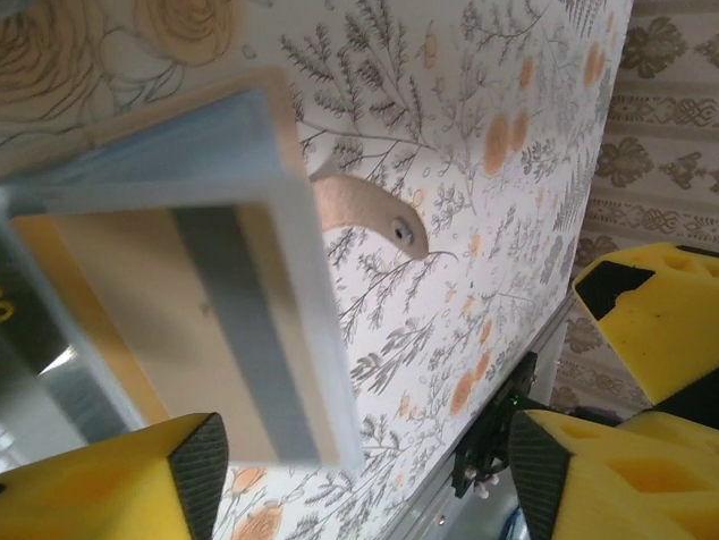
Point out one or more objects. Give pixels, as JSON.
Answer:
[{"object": "card holder", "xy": [212, 305]}]

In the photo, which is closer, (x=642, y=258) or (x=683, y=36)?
(x=642, y=258)

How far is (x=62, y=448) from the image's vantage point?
103mm

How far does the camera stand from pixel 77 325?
0.098 m

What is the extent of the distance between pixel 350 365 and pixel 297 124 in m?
0.118

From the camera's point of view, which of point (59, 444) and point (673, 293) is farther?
point (673, 293)

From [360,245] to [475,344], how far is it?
0.205 metres

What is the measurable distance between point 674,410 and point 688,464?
110mm

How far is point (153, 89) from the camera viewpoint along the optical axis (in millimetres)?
107

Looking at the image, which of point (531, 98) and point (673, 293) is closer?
point (673, 293)

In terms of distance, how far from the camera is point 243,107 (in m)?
0.128

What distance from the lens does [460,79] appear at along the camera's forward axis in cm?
22.6

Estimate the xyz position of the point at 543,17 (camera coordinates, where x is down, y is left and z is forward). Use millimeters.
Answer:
(-169, -123, 292)

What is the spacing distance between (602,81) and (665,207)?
8.55 inches

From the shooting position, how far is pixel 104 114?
100 millimetres

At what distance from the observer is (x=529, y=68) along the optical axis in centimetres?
29.6

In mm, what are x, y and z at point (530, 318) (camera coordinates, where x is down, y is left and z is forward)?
(54, -192, 495)

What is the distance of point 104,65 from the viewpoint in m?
0.098
